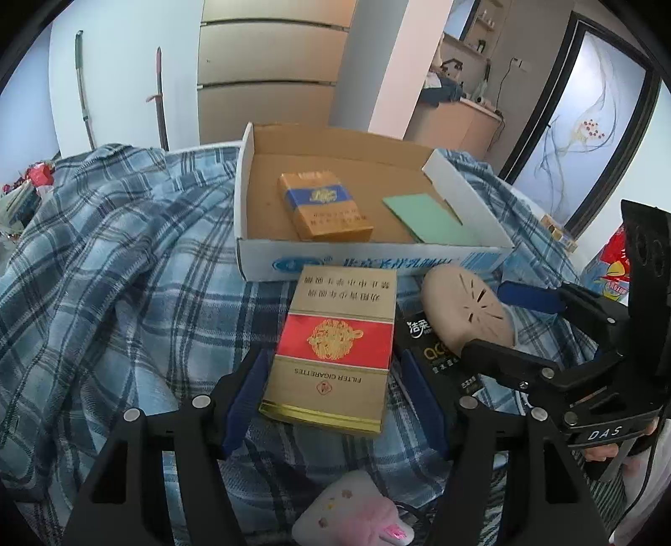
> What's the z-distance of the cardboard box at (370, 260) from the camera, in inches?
6.7
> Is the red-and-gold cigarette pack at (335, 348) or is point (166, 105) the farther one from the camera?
point (166, 105)
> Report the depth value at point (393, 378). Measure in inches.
5.5
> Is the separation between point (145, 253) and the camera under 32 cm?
Yes.
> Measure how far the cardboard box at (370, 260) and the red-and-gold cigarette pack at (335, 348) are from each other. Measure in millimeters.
72
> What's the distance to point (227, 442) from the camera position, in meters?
0.062
